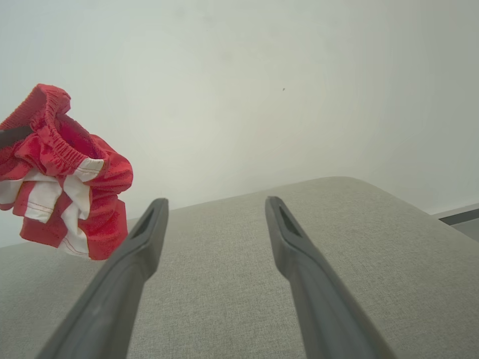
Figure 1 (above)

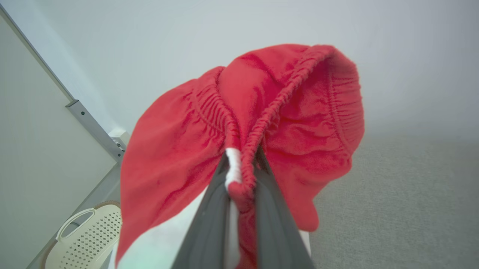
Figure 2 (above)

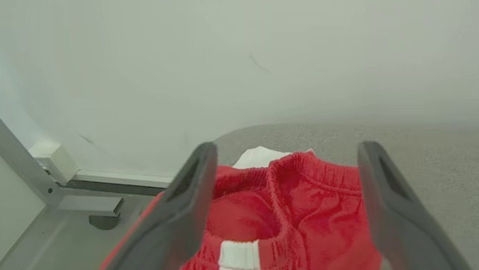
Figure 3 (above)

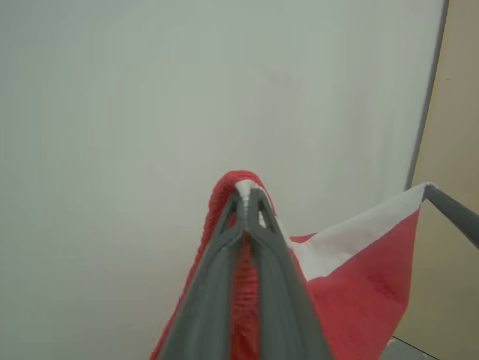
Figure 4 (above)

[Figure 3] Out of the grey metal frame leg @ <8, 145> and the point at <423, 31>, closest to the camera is the point at <423, 31>.
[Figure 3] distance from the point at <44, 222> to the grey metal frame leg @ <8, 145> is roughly 8.5 inches
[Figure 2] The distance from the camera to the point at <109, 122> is 32.4 inches.
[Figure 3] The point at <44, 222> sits 37.2 inches from the camera.
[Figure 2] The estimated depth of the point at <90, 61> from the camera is 23.2 inches.
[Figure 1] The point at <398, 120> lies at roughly 27.3 inches from the camera.
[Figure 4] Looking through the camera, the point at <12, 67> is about 7.6 inches away.
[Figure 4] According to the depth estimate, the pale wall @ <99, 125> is 9.5 inches from the camera.
